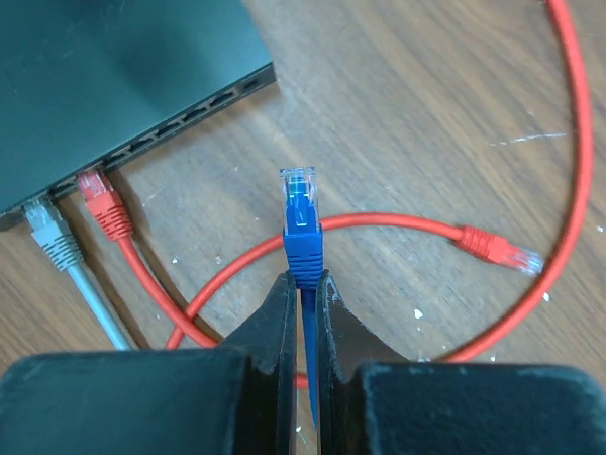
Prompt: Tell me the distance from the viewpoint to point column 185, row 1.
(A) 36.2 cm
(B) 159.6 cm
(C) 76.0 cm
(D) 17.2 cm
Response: (D) 17.2 cm

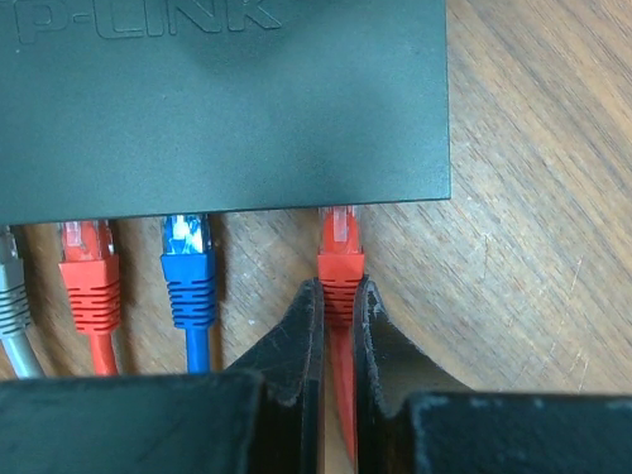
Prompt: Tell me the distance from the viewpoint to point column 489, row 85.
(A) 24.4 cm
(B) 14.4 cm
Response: (B) 14.4 cm

